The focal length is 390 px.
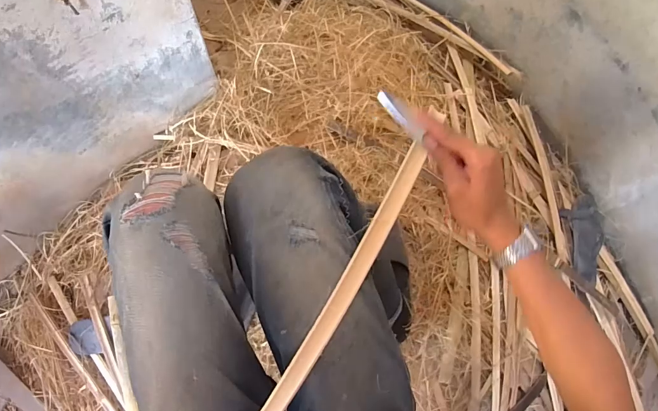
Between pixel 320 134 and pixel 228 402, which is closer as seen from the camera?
pixel 228 402

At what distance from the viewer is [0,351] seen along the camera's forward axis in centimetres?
69.5

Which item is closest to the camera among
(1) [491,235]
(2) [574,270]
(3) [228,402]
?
(3) [228,402]

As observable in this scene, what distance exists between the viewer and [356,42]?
935 millimetres

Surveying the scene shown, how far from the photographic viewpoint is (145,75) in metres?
0.689

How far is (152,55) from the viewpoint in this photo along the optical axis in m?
0.663

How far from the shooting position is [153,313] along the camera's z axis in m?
0.297

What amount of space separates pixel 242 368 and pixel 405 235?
1.857ft

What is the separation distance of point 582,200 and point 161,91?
1.031 m

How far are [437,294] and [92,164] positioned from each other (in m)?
0.807

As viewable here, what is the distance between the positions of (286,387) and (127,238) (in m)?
0.196

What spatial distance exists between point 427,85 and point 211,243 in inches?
29.93

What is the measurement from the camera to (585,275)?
772 millimetres

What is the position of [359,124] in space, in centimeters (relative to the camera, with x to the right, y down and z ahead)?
(7.4, -18.7, 89.4)

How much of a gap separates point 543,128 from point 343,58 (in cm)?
54.5

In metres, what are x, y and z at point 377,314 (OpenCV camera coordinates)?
(0.049, 0.106, 0.374)

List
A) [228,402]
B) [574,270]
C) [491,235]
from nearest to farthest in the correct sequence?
1. [228,402]
2. [491,235]
3. [574,270]

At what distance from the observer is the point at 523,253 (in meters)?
0.371

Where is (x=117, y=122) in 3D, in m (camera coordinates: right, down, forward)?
(-0.438, -0.190, 0.733)

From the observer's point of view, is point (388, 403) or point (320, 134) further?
point (320, 134)

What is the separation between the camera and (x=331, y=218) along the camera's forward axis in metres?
0.378

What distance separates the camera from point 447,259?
82.3cm
